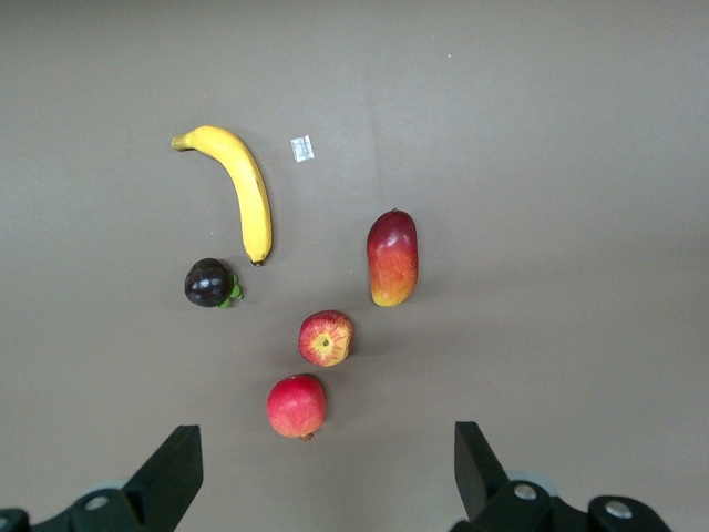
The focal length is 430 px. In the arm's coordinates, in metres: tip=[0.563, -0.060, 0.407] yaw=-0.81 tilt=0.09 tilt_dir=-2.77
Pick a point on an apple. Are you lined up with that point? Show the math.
Apple: at (326, 329)
Where the gripper would land: (361, 264)
Error right in the image ≈ -0.043 m
Error up in the image ≈ -0.072 m
Image right, in the arm's axes = (cos(yaw), sin(yaw)) = (cos(-0.81), sin(-0.81)) = (0.689, -0.724)
Image up, in the arm's axes = (-sin(yaw), cos(yaw)) = (0.724, 0.689)
Move = error right × image right + error up × image up = -0.043 × (0.689, -0.724) + (-0.072) × (0.724, 0.689) = (-0.082, -0.018) m
Target = tip + move = (0.563, -0.060) + (-0.082, -0.018) = (0.481, -0.078) m
Distance to move = √((-0.082)² + (-0.018)²) = 0.084 m
Lined up (within 0.02 m)? 0.084 ≥ 0.02, so no
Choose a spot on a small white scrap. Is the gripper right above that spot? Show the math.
Small white scrap: at (301, 144)
Where the gripper would land: (361, 264)
Error right in the image ≈ -0.072 m
Error up in the image ≈ 0.155 m
Image right, in the arm's axes = (cos(yaw), sin(yaw)) = (cos(-0.81), sin(-0.81)) = (0.689, -0.724)
Image up, in the arm's axes = (-sin(yaw), cos(yaw)) = (0.724, 0.689)
Move = error right × image right + error up × image up = -0.072 × (0.689, -0.724) + 0.155 × (0.724, 0.689) = (0.063, 0.159) m
Target = tip + move = (0.563, -0.060) + (0.063, 0.159) = (0.626, 0.099) m
Distance to move = √(0.063² + 0.159²) = 0.171 m
Lined up (within 0.02 m)? 0.171 ≥ 0.02, so no
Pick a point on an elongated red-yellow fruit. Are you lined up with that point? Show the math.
Elongated red-yellow fruit: at (392, 244)
Where the gripper would land: (361, 264)
Error right in the image ≈ 0.040 m
Error up in the image ≈ 0.033 m
Image right, in the arm's axes = (cos(yaw), sin(yaw)) = (cos(-0.81), sin(-0.81)) = (0.689, -0.724)
Image up, in the arm's axes = (-sin(yaw), cos(yaw)) = (0.724, 0.689)
Move = error right × image right + error up × image up = 0.040 × (0.689, -0.724) + 0.033 × (0.724, 0.689) = (0.051, -0.006) m
Target = tip + move = (0.563, -0.060) + (0.051, -0.006) = (0.614, -0.066) m
Distance to move = √(0.051² + (-0.006)²) = 0.051 m
Lined up (within 0.02 m)? 0.051 ≥ 0.02, so no
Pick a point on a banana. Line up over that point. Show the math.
Banana: at (217, 143)
Where the gripper would land: (361, 264)
Error right in the image ≈ -0.171 m
Error up in the image ≈ 0.156 m
Image right, in the arm's axes = (cos(yaw), sin(yaw)) = (cos(-0.81), sin(-0.81)) = (0.689, -0.724)
Image up, in the arm's axes = (-sin(yaw), cos(yaw)) = (0.724, 0.689)
Move = error right × image right + error up × image up = -0.171 × (0.689, -0.724) + 0.156 × (0.724, 0.689) = (-0.005, 0.231) m
Target = tip + move = (0.563, -0.060) + (-0.005, 0.231) = (0.558, 0.171) m
Distance to move = √((-0.005)² + 0.231²) = 0.231 m
Already lined up (within 0.02 m)? 0.231 ≥ 0.02, so no
